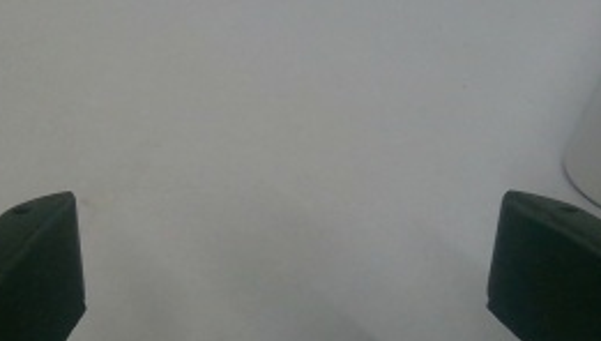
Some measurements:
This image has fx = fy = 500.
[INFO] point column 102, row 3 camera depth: 0.227 meters.
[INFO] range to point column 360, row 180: 0.160 meters.
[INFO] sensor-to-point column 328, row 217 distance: 0.150 meters.
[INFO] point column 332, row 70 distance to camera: 0.198 meters.
